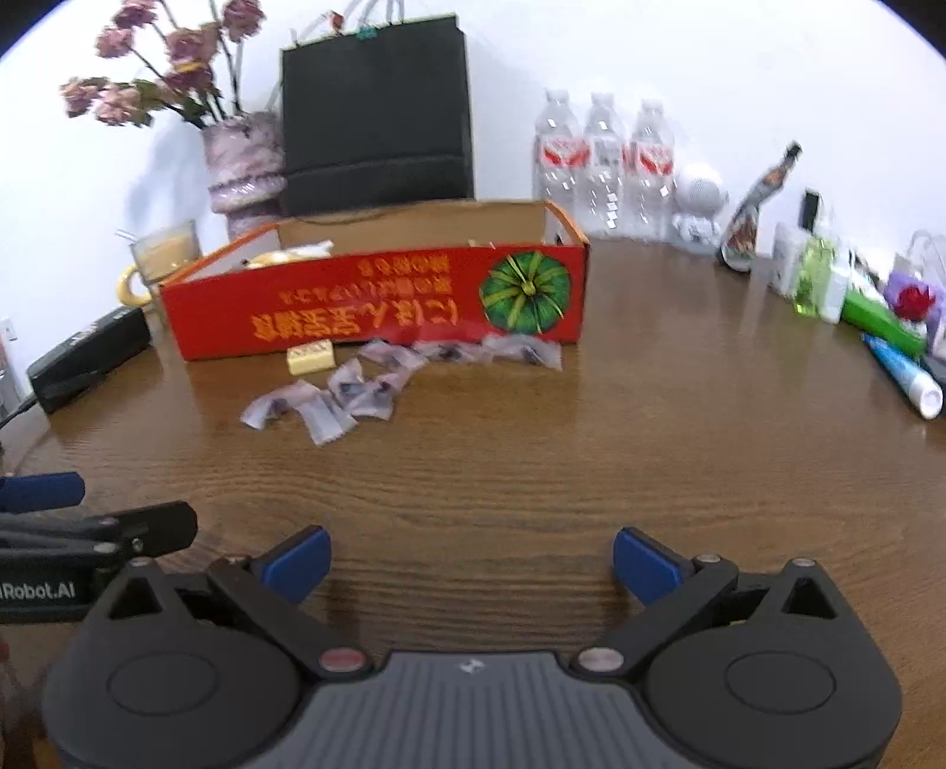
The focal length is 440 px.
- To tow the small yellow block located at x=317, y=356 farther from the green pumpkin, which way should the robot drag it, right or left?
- left
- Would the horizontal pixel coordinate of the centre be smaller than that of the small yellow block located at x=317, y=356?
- no
